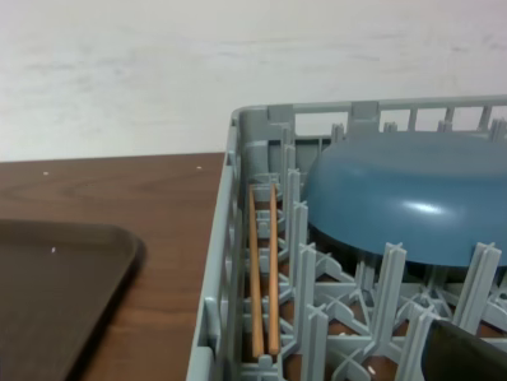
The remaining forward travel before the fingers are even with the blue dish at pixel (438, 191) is 17.7 centimetres.
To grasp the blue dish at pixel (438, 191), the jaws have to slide right.
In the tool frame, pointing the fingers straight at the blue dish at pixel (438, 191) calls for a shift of 14.6 centimetres to the right and 3.1 centimetres down.
